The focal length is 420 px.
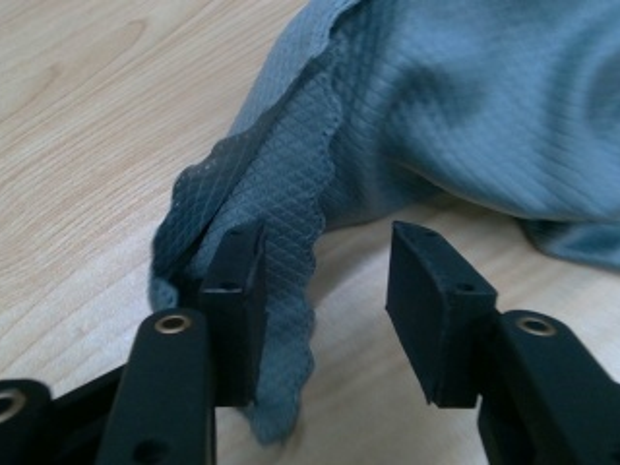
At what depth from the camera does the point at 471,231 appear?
126 millimetres

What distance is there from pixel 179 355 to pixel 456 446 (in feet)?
0.26

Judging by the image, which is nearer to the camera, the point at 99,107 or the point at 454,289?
the point at 454,289

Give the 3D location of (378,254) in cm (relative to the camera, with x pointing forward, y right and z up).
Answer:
(12.6, 2.0, -0.7)

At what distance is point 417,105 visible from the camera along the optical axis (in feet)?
0.35

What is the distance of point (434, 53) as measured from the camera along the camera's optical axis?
0.331 ft

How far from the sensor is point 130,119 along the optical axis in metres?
0.16

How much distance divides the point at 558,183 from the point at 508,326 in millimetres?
60

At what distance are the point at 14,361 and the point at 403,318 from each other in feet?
0.39

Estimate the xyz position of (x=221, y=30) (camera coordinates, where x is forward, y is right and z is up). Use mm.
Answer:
(170, -36, 83)

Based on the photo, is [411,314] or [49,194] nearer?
[411,314]

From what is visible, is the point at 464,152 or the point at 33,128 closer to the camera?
the point at 464,152

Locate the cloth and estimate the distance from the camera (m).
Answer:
[283, 183], 0.087 m

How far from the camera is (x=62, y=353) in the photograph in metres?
0.12

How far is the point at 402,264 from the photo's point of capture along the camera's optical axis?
0.300ft

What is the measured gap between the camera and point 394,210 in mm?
130

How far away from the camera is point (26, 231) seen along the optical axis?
143 mm

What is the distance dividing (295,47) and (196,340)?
6.1 cm
